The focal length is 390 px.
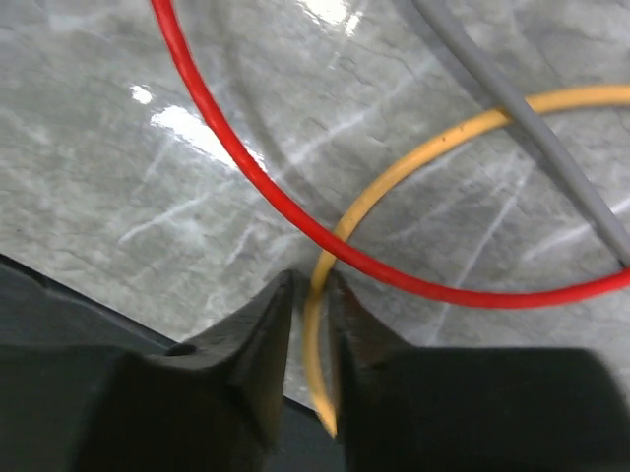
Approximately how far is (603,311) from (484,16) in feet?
0.39

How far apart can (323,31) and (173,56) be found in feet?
0.16

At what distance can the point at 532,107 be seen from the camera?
0.412 feet

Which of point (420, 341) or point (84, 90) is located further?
point (420, 341)

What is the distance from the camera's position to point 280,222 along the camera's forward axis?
0.14m

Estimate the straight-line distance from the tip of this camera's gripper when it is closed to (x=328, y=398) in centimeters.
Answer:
5.6

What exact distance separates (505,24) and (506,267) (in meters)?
0.08

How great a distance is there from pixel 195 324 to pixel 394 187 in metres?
0.10

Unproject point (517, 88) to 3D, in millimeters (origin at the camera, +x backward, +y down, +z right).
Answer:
(-126, -48, 64)

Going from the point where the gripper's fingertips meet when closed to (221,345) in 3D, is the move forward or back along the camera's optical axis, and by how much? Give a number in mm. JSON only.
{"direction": "back", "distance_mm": 70}

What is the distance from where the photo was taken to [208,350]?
0.246 feet

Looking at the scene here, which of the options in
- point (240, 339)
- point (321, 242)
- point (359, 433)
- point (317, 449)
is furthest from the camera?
point (317, 449)

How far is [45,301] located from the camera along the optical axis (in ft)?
0.52

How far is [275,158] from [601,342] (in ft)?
0.49

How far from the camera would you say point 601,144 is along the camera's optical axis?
131 mm

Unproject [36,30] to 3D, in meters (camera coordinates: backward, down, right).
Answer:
(-0.129, -0.068, -0.096)

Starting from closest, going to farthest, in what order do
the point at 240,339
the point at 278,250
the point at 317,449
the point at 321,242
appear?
the point at 240,339
the point at 321,242
the point at 278,250
the point at 317,449

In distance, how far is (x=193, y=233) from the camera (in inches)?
5.82

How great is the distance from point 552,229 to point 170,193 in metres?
0.14

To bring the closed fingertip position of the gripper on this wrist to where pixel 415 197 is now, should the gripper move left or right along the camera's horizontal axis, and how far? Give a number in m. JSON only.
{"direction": "right", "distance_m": 0.039}

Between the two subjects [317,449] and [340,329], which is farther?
[317,449]

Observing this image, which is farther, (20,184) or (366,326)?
(20,184)

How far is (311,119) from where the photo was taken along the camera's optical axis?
0.13 meters

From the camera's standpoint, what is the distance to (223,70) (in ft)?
0.42

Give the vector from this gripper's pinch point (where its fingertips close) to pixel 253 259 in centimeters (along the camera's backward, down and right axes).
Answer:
(-0.1, -0.9, -2.1)

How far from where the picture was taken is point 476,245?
0.471ft

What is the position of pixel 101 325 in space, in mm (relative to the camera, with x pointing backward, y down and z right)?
(-162, 39, -93)
